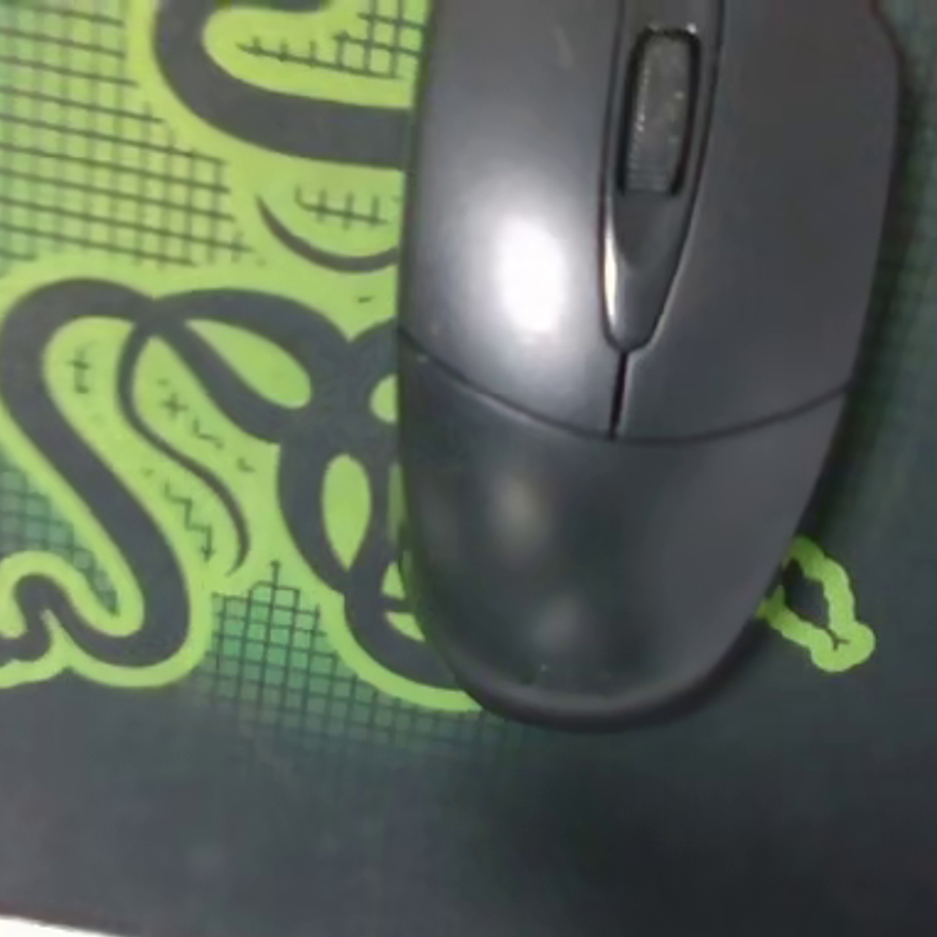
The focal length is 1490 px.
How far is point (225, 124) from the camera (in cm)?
20.6
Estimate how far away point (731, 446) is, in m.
0.19
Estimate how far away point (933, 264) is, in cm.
20.8
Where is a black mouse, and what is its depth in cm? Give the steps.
Position in the image: (650, 178)
Edges: (403, 337), (851, 374)
Apparent span = √((851 − 403)² + (374 − 337)²) = 450 px
Real span ≈ 5.6 cm
Distance = focal length × real span / apparent span = 1490 × 5.6 / 450 = 18.5 cm
